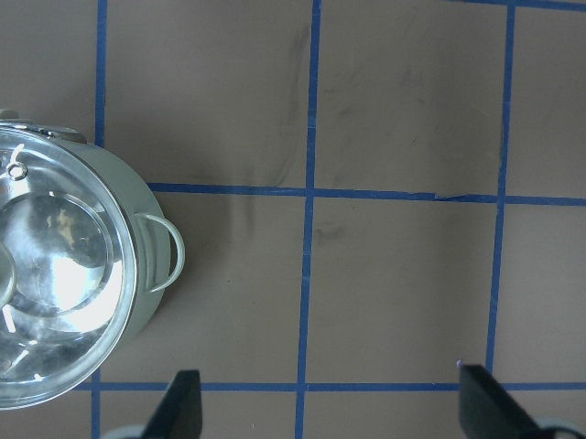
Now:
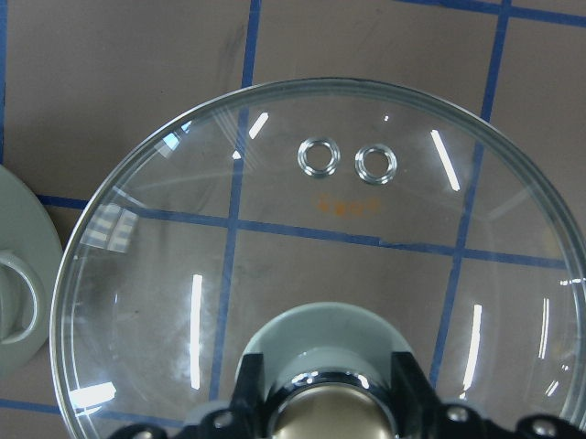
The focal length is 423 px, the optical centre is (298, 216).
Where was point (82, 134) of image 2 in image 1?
[175, 126]
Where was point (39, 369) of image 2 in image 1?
[140, 347]
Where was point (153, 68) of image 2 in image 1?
[234, 65]
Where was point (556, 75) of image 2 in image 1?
[557, 48]
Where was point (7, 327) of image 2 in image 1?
[151, 279]
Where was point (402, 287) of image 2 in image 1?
[457, 235]
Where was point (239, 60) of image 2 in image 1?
[306, 54]
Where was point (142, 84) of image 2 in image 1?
[226, 80]
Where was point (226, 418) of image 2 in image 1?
on the gripper
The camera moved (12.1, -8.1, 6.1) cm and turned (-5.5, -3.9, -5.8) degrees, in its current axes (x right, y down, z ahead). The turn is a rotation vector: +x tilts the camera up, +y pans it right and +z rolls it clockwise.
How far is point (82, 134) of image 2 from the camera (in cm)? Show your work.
Match in image 1: (175, 126)
Lens distortion: small
Without the rotation = (175, 126) rotated by (5.5, 3.9, 5.8) degrees = (215, 74)
Shift in x = 215 - 82 = 133 px
Pixels from centre = 215 - 298 = -83 px
Depth = (focal length * move right - pixels from centre * move ahead) / shift = (423 * 12.1 - (-83) * 6.1) / 133 = (5118.3 - (-506.3)) / 133 = 5624.6 / 133 = 42.3 cm
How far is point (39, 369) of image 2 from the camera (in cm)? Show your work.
Match in image 1: (140, 347)
Lens distortion: small
Without the rotation = (140, 347) rotated by (5.5, 3.9, 5.8) degrees = (165, 287)
Shift in x = 165 - 39 = 126 px
Pixels from centre = 165 - 298 = -133 px
Depth = (focal length * move right - pixels from centre * move ahead) / shift = (423 * 12.1 - (-133) * 6.1) / 126 = (5118.3 - (-811.3)) / 126 = 5929.6 / 126 = 47.1 cm
